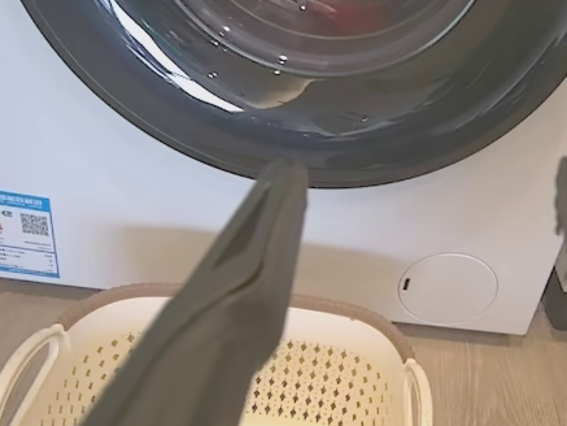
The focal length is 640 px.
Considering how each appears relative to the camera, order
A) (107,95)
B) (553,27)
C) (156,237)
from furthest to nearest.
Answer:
(156,237) → (107,95) → (553,27)

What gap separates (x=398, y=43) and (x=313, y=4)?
0.084 m

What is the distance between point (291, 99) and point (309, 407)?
0.310 m

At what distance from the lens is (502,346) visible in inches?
31.21

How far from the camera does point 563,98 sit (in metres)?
0.556

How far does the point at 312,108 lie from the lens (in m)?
0.573

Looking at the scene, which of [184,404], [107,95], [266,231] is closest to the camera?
[184,404]

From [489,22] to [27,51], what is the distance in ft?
1.352

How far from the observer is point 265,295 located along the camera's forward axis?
0.301 ft

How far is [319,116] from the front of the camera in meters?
0.573

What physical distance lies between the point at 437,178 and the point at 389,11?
185 millimetres

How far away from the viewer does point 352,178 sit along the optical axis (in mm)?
594

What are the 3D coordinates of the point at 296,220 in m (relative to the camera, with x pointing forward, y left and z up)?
(0.102, -0.002, -0.001)

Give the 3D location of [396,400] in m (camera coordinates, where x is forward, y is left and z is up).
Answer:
(0.586, -0.100, -0.165)

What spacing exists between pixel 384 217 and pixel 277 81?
0.642 ft

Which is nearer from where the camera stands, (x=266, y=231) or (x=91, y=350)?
(x=266, y=231)

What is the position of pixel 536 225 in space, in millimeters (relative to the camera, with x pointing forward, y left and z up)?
(657, -267, -19)

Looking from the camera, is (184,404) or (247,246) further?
(247,246)

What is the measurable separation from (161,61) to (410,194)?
271mm

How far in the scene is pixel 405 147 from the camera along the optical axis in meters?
0.564

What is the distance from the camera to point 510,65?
0.505 meters

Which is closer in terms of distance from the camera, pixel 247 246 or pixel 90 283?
pixel 247 246

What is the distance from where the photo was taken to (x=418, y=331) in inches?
31.79
